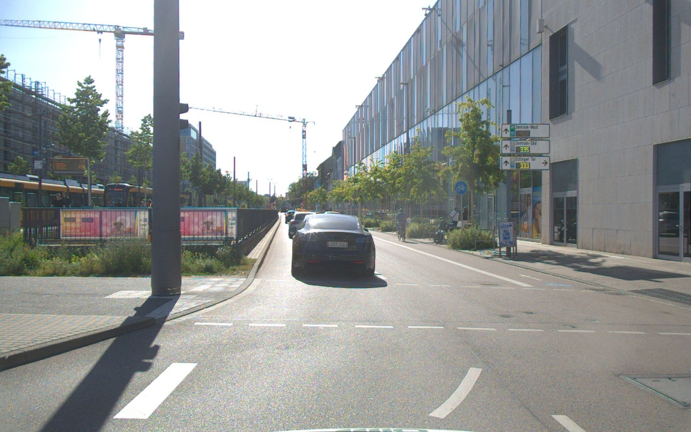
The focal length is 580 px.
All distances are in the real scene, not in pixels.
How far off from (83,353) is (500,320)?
218 inches

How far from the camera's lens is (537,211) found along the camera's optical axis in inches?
1115

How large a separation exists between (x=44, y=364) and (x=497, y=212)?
3042 cm

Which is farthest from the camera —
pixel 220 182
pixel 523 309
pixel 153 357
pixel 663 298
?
pixel 220 182

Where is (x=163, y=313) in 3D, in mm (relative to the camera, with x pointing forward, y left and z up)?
(8291, 2669, -1369)

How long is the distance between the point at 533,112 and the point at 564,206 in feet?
19.7

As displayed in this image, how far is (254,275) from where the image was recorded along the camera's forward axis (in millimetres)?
13274

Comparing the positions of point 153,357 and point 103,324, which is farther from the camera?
point 103,324

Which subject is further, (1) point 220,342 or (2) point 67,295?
(2) point 67,295

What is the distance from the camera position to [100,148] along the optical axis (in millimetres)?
24311

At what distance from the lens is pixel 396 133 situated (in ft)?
210

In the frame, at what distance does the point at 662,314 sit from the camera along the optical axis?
31.8 ft

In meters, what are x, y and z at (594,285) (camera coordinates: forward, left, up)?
(14.04, -5.88, -1.68)

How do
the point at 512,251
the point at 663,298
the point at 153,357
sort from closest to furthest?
the point at 153,357, the point at 663,298, the point at 512,251

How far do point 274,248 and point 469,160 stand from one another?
9.53 metres

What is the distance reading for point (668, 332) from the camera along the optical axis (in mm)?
7960

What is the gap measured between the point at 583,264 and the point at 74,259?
47.6 feet

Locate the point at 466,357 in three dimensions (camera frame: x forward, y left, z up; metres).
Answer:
(6.17, -1.23, -1.46)

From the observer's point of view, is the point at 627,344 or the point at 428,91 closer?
the point at 627,344

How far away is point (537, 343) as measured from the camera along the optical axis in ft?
23.0

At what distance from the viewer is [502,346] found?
6.82m

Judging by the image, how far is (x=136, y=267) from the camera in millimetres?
13591

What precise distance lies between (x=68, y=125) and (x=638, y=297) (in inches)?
881
